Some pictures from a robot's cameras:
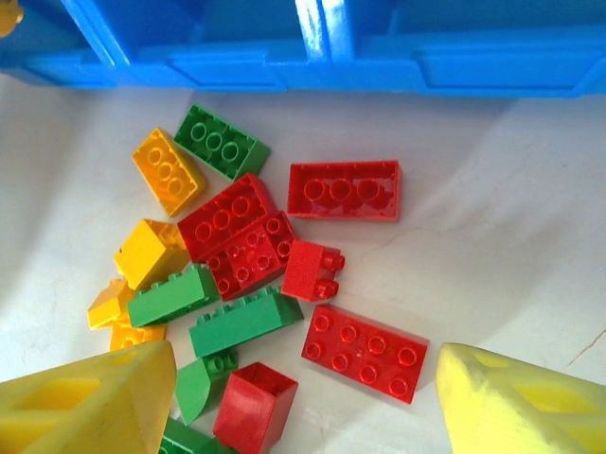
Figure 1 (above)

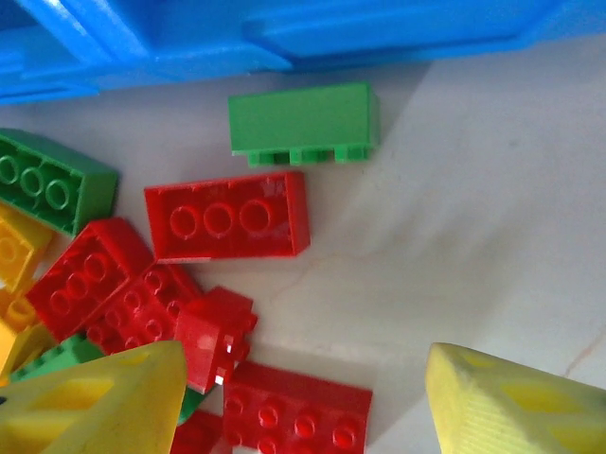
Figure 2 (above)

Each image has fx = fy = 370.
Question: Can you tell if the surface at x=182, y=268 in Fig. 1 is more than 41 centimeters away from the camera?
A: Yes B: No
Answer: B

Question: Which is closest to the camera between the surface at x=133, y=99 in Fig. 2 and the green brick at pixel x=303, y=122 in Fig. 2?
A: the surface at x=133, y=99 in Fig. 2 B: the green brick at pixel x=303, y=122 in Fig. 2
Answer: B

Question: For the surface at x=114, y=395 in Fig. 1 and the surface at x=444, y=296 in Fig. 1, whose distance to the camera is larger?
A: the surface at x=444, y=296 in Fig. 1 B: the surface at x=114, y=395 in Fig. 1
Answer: A

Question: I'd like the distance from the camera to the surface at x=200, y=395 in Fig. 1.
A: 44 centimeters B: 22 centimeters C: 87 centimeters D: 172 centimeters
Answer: B

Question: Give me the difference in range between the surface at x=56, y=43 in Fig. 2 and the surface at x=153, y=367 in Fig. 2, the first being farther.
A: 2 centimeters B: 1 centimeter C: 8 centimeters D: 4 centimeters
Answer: D

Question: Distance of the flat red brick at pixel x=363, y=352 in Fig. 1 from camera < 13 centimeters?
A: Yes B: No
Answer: B

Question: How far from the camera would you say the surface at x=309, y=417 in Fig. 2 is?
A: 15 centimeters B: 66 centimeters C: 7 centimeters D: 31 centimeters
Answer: A

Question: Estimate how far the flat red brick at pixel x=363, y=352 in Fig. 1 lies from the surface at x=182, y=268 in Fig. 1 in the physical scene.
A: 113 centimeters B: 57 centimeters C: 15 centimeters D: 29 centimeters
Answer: C

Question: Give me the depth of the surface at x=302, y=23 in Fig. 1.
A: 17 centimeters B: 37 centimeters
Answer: A

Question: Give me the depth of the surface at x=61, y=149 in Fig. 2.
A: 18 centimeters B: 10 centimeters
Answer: A

